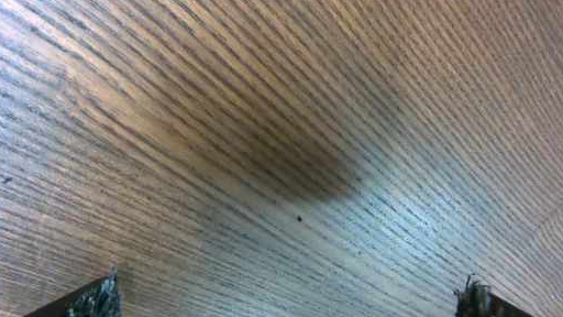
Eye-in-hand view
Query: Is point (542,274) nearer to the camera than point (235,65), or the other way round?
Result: Point (235,65) is nearer the lens.
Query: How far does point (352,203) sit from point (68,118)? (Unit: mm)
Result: Close to 81mm.
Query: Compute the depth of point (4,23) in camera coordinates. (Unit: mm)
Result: I'd say 74mm.
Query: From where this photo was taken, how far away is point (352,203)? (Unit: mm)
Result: It's 113mm away.
